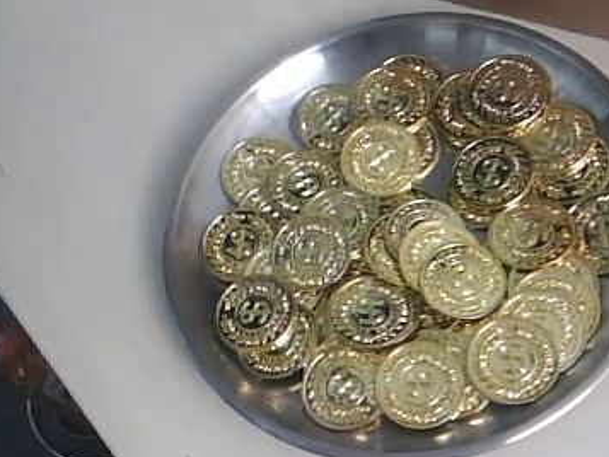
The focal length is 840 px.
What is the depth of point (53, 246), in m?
0.384
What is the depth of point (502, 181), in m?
0.350
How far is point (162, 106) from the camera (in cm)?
40.2
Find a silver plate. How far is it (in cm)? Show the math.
Location: (200, 318)
Endpoints: (283, 438), (549, 40)
Size in the image = sqrt((549 - 283)^2 + (438 - 40)^2) = 479 px
True size ≈ 20.3 cm
Depth = focal length * true size / size in the image = 840 * 20.3 / 479 = 35.6 cm
